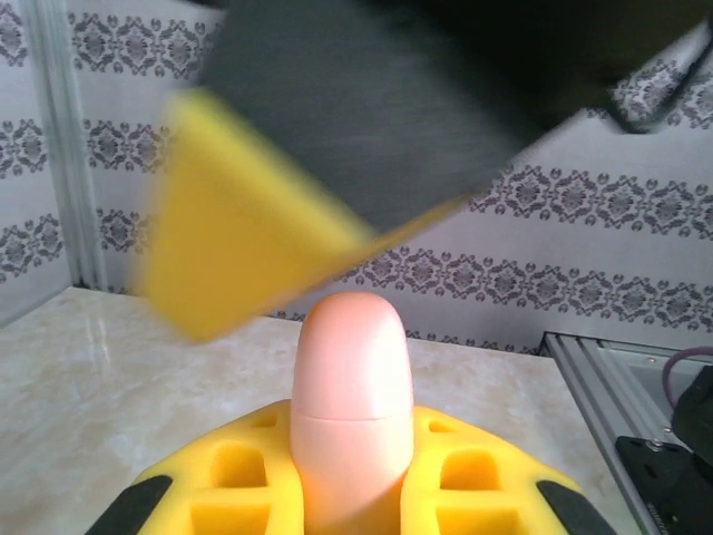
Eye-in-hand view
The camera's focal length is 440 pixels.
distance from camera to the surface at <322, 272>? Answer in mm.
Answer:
Estimated at 65 millimetres.
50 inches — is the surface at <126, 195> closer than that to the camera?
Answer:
yep
